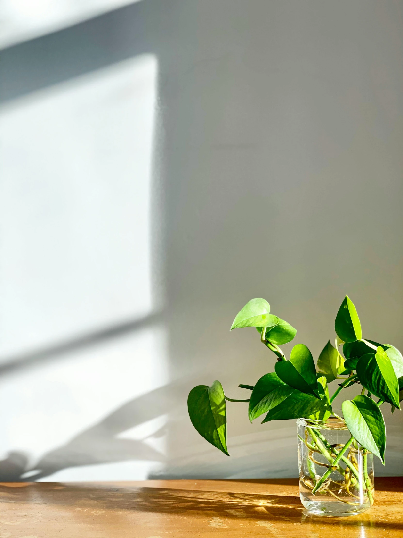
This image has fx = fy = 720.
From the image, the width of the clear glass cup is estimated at 8 cm.
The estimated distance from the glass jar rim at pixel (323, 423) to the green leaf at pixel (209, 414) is 12 cm.
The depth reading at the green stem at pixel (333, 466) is 72 cm.
